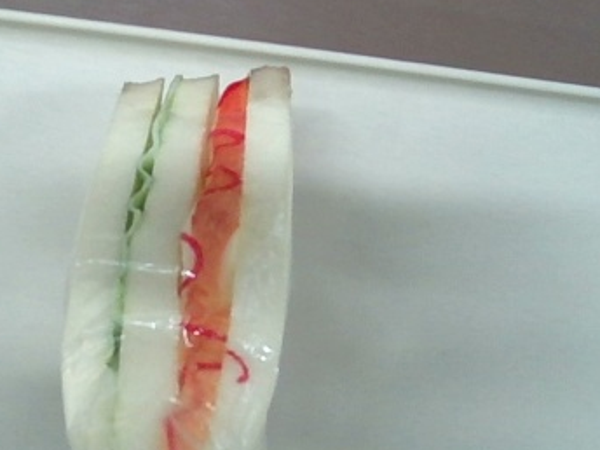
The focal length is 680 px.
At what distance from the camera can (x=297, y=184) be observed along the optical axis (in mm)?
250

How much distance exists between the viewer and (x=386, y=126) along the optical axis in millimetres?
250

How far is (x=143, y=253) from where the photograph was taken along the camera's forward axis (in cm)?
13.4

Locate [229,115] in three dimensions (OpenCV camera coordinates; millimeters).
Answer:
(-17, -26, 160)

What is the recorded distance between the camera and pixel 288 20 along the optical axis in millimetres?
238

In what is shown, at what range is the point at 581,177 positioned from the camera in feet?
0.86

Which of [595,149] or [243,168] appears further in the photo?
[595,149]

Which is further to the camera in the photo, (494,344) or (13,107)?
(494,344)

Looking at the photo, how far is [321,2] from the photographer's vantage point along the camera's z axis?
239mm

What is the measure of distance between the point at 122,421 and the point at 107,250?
35mm

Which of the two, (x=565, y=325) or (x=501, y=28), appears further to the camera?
(x=565, y=325)

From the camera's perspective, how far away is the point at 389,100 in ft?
0.81

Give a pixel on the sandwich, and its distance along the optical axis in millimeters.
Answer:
(178,339), 126 millimeters

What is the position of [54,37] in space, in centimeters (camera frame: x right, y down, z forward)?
(-8.5, -6.5, 22.8)

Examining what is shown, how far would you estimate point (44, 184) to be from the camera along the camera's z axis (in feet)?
0.78

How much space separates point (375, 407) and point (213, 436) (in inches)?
6.33

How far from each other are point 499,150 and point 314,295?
8.5cm

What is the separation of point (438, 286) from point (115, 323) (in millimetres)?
164
